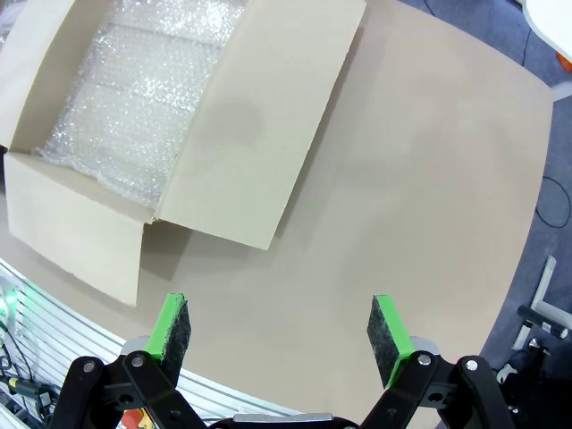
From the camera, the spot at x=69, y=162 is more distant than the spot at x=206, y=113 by 9.3 centimetres.
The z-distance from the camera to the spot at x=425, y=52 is 37.0 centimetres.
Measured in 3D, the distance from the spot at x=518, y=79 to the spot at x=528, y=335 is 146.3 centimetres.
